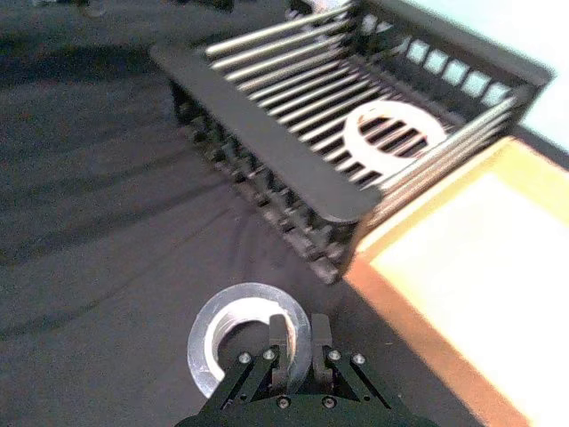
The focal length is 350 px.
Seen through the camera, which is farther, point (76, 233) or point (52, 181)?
point (52, 181)

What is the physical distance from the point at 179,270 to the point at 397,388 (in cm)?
16.4

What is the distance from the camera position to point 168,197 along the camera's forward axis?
0.955 feet

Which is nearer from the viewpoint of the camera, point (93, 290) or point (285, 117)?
point (93, 290)

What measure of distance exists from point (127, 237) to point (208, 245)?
62 mm

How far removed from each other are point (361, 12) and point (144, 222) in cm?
31.8

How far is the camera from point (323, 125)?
1.121ft

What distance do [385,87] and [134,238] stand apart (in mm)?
309

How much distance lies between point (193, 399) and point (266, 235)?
124 millimetres

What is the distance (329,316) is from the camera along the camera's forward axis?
23.8cm

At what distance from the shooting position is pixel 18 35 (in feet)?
1.400

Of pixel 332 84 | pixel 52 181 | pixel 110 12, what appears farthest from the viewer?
pixel 110 12

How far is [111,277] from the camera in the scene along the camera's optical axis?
0.802 ft

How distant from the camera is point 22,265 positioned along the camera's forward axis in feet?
0.803

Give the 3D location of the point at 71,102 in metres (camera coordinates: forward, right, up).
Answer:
(0.357, -0.222, 0.120)

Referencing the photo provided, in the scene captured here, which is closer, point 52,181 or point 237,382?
point 237,382

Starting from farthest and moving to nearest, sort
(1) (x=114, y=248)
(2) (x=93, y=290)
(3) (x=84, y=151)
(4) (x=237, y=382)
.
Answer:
(3) (x=84, y=151)
(1) (x=114, y=248)
(2) (x=93, y=290)
(4) (x=237, y=382)

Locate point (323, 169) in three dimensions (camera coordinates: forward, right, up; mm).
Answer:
(200, 21, 28)

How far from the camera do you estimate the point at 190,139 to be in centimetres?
33.1

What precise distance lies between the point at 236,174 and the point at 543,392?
26.3cm

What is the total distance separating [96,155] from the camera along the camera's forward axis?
0.314 meters

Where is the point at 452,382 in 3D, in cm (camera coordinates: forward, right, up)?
(21.0, 10.0, -9.9)

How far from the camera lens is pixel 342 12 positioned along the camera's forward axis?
0.371 metres
